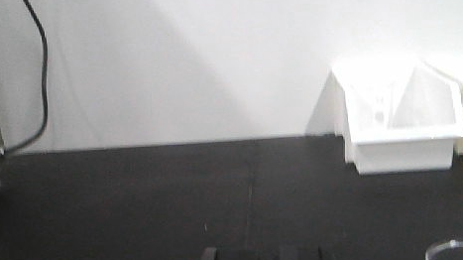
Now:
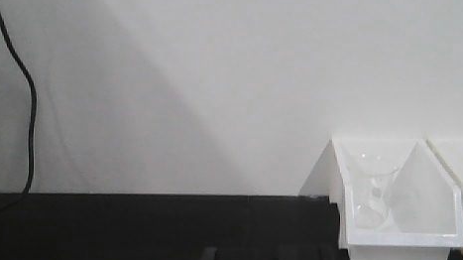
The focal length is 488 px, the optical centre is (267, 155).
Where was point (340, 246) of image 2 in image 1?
[347, 161]
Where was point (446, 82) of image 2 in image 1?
[437, 5]
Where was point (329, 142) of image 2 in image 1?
[330, 74]
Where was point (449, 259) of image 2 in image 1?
[454, 160]
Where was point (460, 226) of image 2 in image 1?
[460, 116]
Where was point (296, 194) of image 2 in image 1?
[303, 132]
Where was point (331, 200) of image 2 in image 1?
[336, 134]
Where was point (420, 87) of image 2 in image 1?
[413, 12]
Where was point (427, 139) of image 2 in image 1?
[425, 64]
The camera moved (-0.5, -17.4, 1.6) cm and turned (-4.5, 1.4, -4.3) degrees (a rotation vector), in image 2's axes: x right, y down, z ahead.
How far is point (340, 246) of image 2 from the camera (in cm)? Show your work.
Same point in image 1: (347, 161)
Lens distortion: small
Corrected for the turn = (347, 161) rotated by (4.5, -1.4, 4.3) degrees = (336, 128)
Parallax in y = 128 - 246 = -118 px
Pixels from centre = 128 - 155 = -27 px
Depth = (focal length * move down - pixels from centre * move ahead) / parallax = (488 * (-17.4) - (-27) * 1.6) / (-118) = (-8491.2 - (-43.2)) / (-118) = -8448 / (-118) = 71.6 cm
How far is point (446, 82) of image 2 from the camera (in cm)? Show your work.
Same point in image 1: (437, 5)
Lens distortion: small
Corrected for the turn = (437, 5) rotated by (4.5, -1.4, 4.3) degrees = (440, -23)
Parallax in y = -23 - 82 = -105 px
Pixels from centre = -23 - 155 = -178 px
Depth = (focal length * move down - pixels from centre * move ahead) / parallax = (488 * (-17.4) - (-178) * 1.6) / (-105) = (-8491.2 - (-284.8)) / (-105) = -8206.4 / (-105) = 78.2 cm
